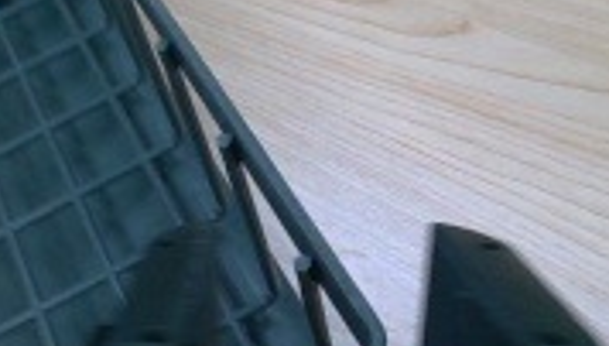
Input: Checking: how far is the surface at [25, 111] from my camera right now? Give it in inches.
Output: Approx. 9.8 in.
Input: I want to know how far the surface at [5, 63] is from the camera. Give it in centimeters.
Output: Approx. 26.2 cm.
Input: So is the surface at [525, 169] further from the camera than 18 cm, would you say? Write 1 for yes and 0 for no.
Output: 1
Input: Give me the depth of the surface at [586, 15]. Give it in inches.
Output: Approx. 10.4 in.
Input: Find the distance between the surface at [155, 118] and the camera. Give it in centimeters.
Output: Approx. 23.7 cm.
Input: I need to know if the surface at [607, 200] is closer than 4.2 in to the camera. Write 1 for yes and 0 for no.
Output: 0
